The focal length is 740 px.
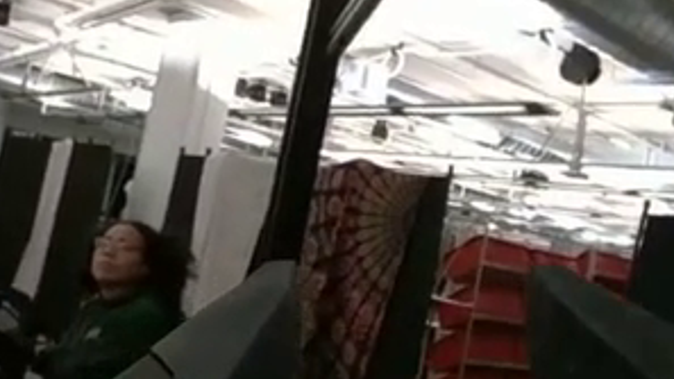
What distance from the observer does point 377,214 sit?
3254 mm

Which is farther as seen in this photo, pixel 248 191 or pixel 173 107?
pixel 173 107

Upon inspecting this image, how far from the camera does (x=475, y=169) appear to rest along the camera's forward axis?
205.76 inches

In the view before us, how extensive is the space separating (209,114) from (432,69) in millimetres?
1586

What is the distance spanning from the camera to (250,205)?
12.297 feet

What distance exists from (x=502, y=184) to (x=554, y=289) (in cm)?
525.3

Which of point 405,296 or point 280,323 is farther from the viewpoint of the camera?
point 405,296

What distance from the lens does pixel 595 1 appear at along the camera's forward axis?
341.0 centimetres

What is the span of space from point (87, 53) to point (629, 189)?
3987 millimetres

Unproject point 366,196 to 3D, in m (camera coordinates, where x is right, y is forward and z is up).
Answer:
(0.135, 3.339, -0.029)

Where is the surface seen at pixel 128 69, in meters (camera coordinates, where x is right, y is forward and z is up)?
(-1.552, 5.491, 0.899)

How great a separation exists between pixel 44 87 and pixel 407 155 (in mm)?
2779

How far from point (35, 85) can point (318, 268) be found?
3.244 meters

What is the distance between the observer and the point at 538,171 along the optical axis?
5140 mm

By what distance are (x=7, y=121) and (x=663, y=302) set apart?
4.820 meters

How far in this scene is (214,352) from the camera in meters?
0.075

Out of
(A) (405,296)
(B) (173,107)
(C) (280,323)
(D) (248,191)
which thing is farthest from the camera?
(B) (173,107)

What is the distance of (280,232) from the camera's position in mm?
743

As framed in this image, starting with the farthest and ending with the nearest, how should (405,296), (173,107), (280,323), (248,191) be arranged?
(173,107) > (248,191) > (405,296) > (280,323)

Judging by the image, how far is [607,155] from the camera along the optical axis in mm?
4999

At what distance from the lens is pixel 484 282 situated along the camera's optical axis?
557.5 cm

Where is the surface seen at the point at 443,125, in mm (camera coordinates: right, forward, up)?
(768, 5265, 459)

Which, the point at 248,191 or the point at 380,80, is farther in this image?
the point at 380,80
